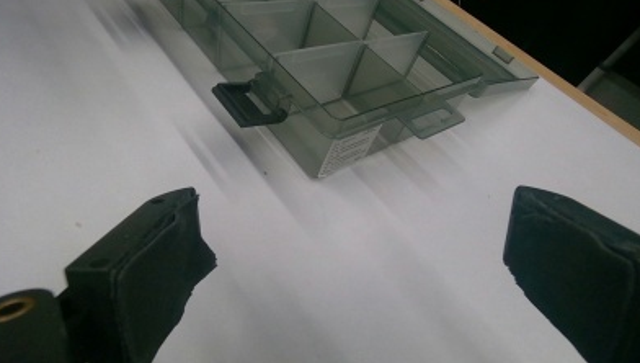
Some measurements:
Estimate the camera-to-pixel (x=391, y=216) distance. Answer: 18 cm from the camera.
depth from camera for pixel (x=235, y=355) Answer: The camera is 12 cm from pixel (x=235, y=355).
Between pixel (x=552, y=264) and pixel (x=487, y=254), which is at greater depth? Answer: I'd go with pixel (x=487, y=254).
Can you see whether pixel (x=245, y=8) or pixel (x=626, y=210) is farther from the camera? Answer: Probably pixel (x=626, y=210).
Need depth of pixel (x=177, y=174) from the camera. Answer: Its depth is about 16 cm.
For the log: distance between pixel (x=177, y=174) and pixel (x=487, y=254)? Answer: About 16 cm, straight-line.
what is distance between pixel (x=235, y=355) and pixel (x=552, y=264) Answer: Somewhere around 10 cm.
